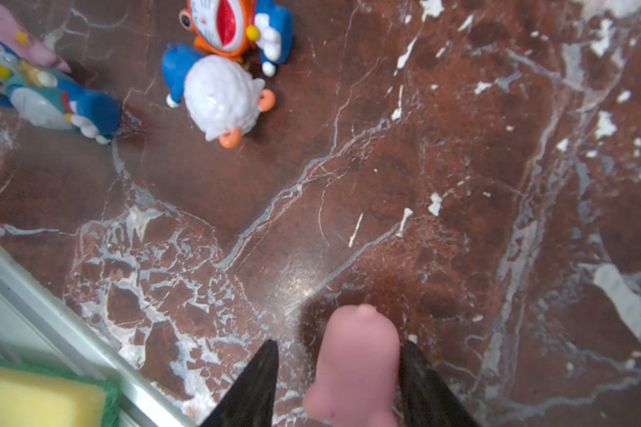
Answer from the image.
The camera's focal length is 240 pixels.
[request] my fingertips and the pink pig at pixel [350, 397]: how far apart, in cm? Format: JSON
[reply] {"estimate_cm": 1.5}
